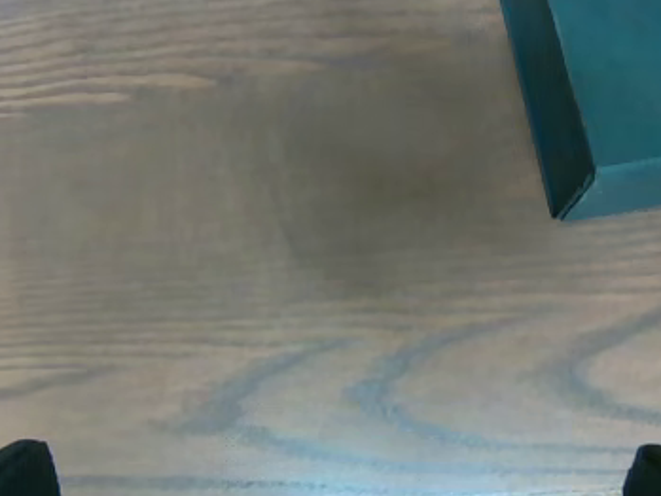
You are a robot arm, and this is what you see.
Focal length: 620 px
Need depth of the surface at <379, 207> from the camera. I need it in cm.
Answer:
38.3 cm
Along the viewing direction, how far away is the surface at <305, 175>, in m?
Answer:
0.394 m
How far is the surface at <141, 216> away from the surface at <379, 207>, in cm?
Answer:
15.4 cm
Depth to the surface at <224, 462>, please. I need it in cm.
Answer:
35.9 cm
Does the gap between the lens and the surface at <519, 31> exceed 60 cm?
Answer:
no
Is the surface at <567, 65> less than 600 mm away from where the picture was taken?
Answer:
yes
